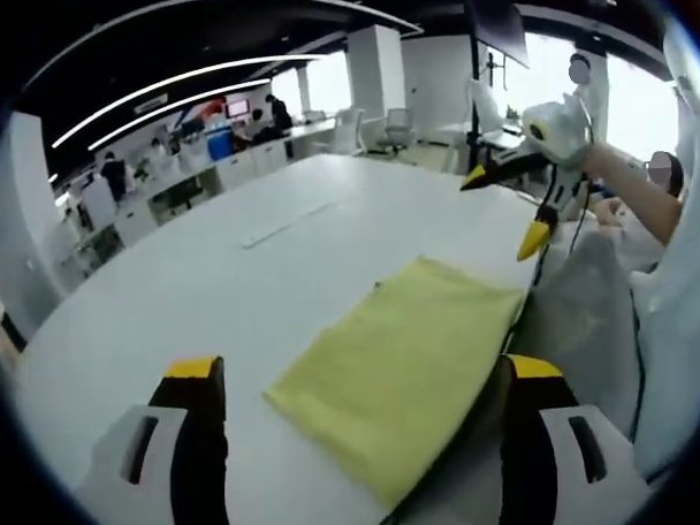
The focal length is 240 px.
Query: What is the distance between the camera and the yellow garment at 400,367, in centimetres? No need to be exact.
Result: 28 cm
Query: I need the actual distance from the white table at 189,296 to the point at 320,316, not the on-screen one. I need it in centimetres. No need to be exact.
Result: 31 cm
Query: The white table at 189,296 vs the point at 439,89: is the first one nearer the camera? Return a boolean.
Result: True
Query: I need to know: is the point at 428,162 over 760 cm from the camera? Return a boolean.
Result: False
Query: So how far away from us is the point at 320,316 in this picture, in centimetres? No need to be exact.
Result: 38 cm
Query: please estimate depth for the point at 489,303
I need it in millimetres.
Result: 330 mm
